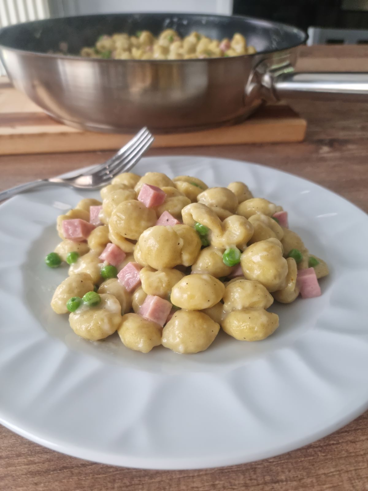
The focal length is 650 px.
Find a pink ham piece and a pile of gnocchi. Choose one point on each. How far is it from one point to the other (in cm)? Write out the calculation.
Pink ham piece: at (155, 309), depth ≈ 35.8 cm
Pile of gnocchi: at (178, 264), depth ≈ 37.9 cm
Gap across the image ≈ 2.7 cm
Depth gap = 37.9 - 35.8 = 2.1 cm
Distance = √(gap across the image² + depth gap²) = √(2.7² + 2.1²) = 3.4 cm
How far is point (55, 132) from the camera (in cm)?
55.5
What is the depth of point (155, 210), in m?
0.396
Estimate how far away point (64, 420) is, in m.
0.292
